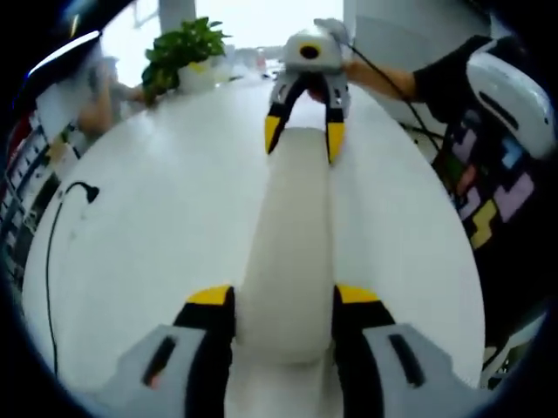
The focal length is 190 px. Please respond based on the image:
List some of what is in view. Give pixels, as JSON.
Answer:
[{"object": "cable", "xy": [50, 246]}, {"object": "potted plant", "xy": [183, 52]}]

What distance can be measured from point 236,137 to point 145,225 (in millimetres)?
190

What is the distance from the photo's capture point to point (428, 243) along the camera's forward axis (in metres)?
0.139

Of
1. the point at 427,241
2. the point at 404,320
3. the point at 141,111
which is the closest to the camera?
the point at 404,320

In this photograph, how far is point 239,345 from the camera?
79mm

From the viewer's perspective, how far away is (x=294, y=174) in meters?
0.153

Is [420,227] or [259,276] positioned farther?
[420,227]

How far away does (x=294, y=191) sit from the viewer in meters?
0.142

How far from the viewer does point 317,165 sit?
16.2cm

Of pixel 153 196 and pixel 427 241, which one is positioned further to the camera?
pixel 153 196

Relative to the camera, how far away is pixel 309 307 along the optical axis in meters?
0.090

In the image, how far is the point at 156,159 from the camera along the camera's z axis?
0.828 ft

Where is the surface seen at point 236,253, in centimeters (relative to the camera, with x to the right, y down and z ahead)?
(-4.0, 3.9, 14.5)

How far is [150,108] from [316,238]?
885mm

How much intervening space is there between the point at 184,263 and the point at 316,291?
0.377 feet

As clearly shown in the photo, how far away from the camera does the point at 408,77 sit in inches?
10.48

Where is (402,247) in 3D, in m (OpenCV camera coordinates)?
(0.109, 0.038, 0.140)

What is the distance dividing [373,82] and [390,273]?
0.351m
